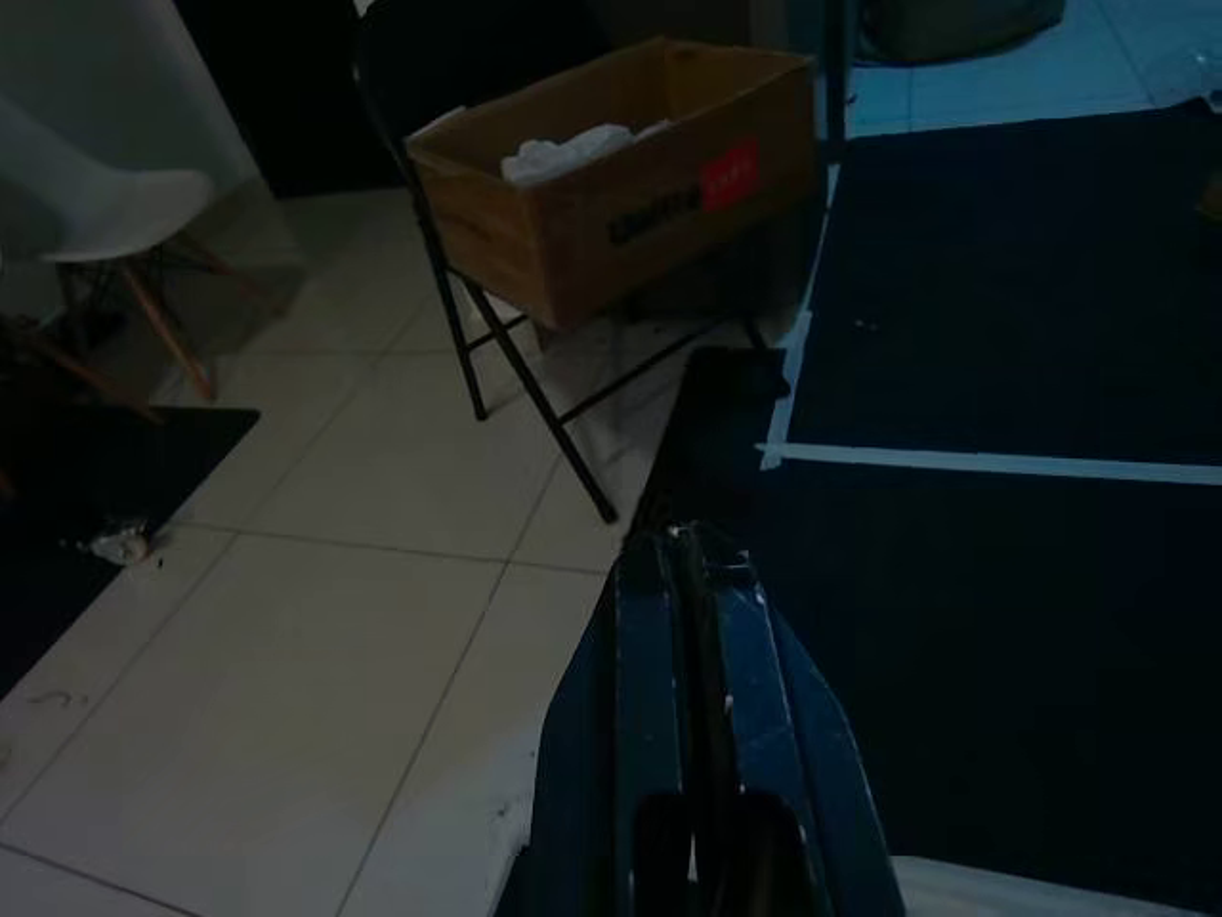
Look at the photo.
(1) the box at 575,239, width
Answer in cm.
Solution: 49.6 cm
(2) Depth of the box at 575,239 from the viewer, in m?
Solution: 0.865 m
